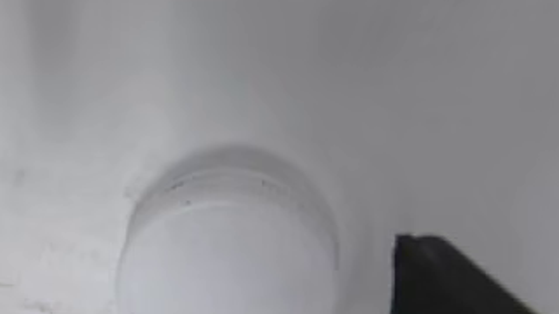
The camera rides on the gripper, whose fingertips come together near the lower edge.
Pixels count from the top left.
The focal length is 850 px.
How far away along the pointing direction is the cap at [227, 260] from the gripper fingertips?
0.032 metres ahead.
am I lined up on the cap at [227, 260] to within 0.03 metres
Yes.
